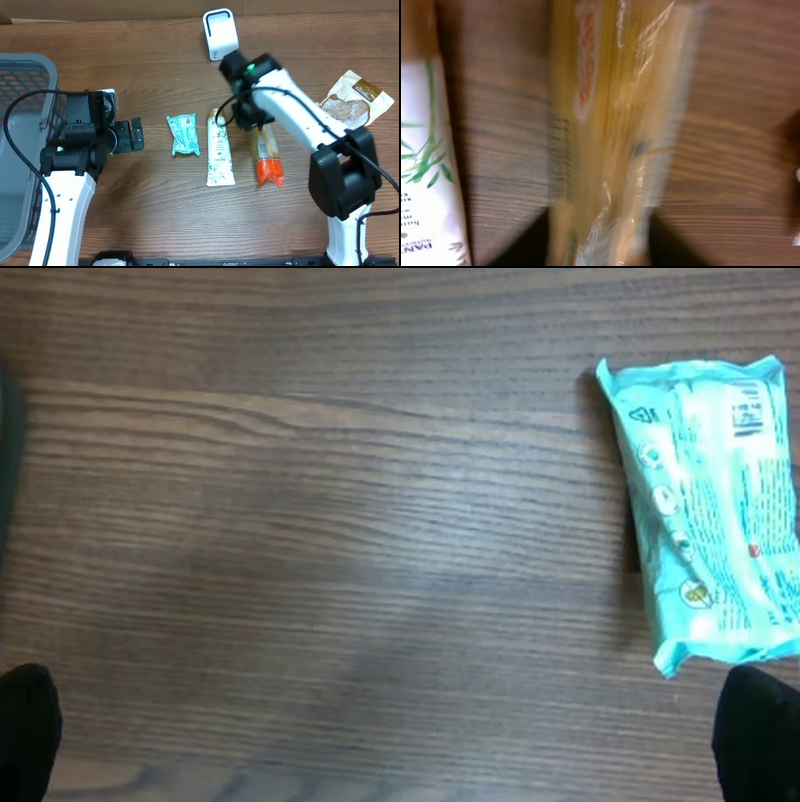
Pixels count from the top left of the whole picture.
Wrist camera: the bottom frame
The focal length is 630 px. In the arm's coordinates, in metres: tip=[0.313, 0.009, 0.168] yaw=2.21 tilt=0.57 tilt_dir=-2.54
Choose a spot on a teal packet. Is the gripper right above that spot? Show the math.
Teal packet: pixel (714, 508)
Spot straight below the gripper: (367, 605)
Error right in the image ≈ 0.140 m
Error up in the image ≈ 0.041 m
Image right, in the arm's axes = (cos(yaw), sin(yaw)) = (cos(2.21), sin(2.21)) = (-0.597, 0.803)
Image up, in the arm's axes = (-sin(yaw), cos(yaw)) = (-0.803, -0.597)
Move = error right × image right + error up × image up = 0.140 × (-0.597, 0.803) + 0.041 × (-0.803, -0.597) = (-0.117, 0.088) m
New position = tip + move = (0.313, 0.009) + (-0.117, 0.088) = (0.196, 0.097) m
Length of the move = √((-0.117)² + 0.088²) = 0.146 m
Lined up (within 0.02 m)? 0.146 ≥ 0.02, so no
